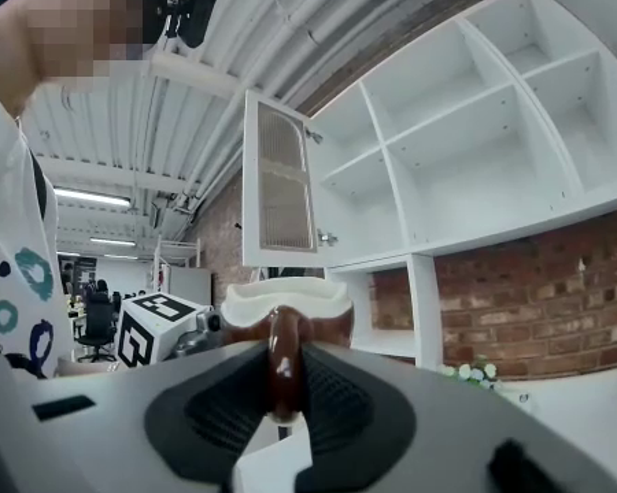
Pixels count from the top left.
> Along the viewing direction, how far away is the marker cube? Reply in plain English. If something is missing from the image, reply "None".
Roughly 0.13 metres from the viewpoint.
> How far does the surface at (314, 60) lie from the point of view of this shot? Reply in plain English.
Looks like 1.04 metres.
> What's the depth of the surface at (169, 228) in this frame? Reply in plain English.
About 3.55 metres.
